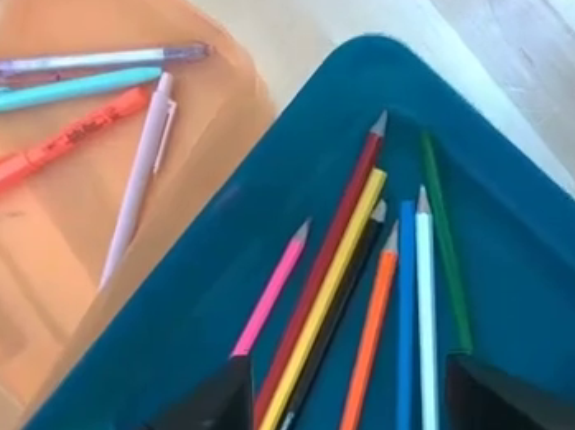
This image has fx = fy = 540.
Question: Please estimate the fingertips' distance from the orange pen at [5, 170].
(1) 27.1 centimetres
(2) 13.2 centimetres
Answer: 1

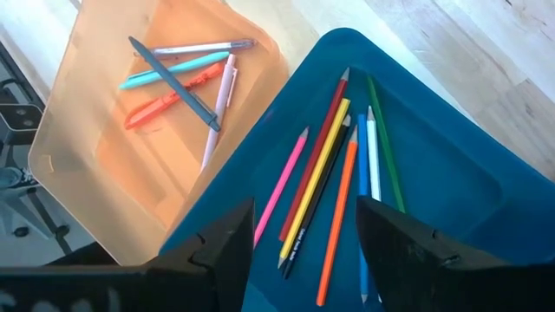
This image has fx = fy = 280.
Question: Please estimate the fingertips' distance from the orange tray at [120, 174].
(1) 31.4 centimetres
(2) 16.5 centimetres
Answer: 1

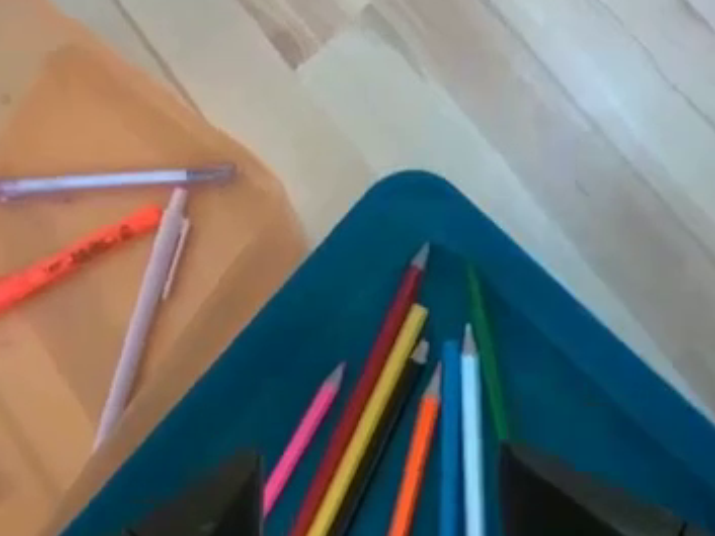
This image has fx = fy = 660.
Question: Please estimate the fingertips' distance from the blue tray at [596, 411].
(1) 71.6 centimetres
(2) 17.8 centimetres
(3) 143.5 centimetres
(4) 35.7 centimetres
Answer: 2

